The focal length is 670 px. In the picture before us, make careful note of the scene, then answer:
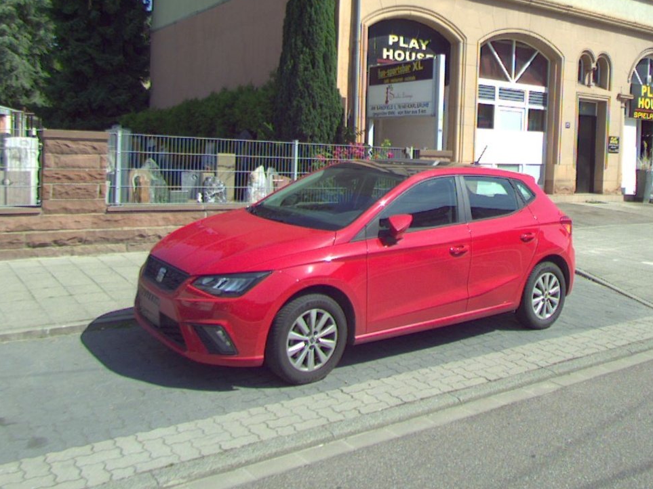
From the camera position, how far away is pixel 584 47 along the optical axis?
16849 mm

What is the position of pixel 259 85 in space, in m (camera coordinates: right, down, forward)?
(-1.21, -2.77, 12.08)

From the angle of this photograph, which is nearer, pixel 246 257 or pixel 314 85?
pixel 246 257

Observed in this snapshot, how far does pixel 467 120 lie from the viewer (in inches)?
612

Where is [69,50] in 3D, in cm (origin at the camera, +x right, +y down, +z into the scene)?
(-853, -624, 2246)

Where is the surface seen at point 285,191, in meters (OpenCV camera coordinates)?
(-0.30, -0.38, 5.00)

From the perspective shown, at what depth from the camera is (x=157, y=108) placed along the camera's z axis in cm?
1610

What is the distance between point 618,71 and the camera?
17.7 m

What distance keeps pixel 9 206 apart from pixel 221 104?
6252mm

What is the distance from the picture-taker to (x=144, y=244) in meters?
4.52

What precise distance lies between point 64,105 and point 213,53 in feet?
25.4

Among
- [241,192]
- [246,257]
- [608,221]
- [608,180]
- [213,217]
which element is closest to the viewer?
[246,257]

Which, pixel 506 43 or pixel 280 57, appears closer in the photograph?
pixel 280 57

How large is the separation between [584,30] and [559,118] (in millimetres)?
2411

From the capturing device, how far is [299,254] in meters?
4.48

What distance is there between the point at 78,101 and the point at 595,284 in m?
19.0

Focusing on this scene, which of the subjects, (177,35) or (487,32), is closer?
(487,32)

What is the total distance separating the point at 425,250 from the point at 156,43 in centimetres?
1802

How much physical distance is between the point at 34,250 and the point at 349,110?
6700mm

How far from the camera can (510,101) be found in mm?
16095

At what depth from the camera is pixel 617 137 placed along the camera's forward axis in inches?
717

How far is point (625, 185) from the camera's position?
61.3 ft

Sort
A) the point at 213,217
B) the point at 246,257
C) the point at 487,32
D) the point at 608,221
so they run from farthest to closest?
the point at 487,32 → the point at 608,221 → the point at 213,217 → the point at 246,257
